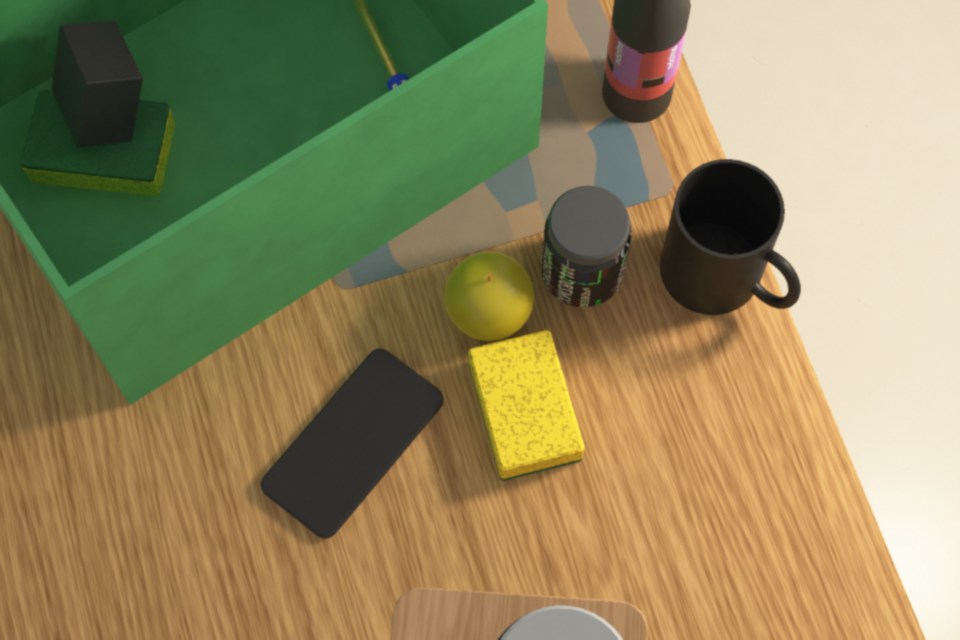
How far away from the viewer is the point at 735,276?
1.27 metres

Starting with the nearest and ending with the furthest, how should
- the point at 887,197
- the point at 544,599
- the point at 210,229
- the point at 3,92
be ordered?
1. the point at 544,599
2. the point at 210,229
3. the point at 3,92
4. the point at 887,197

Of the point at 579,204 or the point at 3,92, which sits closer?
the point at 579,204

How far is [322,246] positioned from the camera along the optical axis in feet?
4.23

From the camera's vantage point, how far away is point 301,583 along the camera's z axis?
49.52 inches

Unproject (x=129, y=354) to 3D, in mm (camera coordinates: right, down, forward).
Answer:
(-262, 26, 1234)

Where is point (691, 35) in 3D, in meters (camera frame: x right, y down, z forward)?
(0.280, -0.376, 2.182)

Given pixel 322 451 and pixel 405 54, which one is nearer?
pixel 322 451

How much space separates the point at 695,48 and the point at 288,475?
3.615 feet

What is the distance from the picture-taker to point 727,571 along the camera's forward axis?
126.1cm

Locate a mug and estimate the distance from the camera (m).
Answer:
(728, 225), 1.360 m

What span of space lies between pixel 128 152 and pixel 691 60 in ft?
3.32

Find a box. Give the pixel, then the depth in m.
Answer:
[96, 83], 1.287 m

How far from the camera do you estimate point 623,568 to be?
1262 millimetres

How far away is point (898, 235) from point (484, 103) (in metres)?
0.97

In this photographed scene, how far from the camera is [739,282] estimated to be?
1280 millimetres

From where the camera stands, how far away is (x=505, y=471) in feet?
4.14

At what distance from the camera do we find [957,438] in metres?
1.98

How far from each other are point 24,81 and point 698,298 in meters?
0.59
